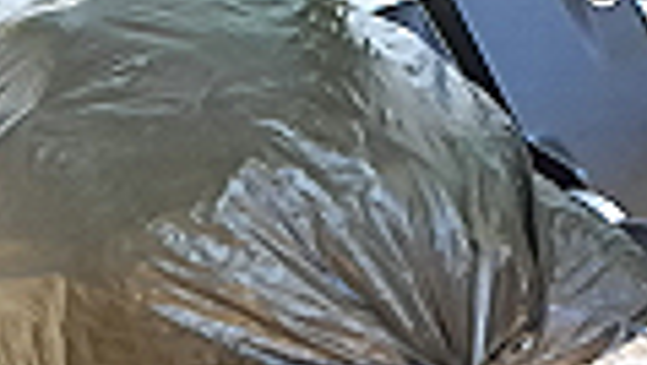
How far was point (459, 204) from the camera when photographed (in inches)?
5.64

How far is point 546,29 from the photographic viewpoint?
53.8cm

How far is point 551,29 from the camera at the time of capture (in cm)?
53.9

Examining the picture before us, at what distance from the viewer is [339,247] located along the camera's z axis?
0.437 feet

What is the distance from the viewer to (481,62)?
1.730ft

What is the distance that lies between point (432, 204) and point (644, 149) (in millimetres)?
524

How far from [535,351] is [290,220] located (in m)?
0.08

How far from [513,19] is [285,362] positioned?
1.701 feet

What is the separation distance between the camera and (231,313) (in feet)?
0.43

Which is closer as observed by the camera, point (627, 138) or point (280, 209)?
point (280, 209)

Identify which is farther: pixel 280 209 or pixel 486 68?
pixel 486 68

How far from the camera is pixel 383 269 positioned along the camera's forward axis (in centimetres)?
13.0

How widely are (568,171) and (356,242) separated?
1.472ft

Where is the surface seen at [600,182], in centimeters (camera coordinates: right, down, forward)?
(30.4, 0.0, 52.4)

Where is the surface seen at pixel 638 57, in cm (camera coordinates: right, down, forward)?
(37.3, -14.8, 55.5)

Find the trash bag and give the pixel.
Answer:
(225, 177)

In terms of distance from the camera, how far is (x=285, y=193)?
0.467 ft
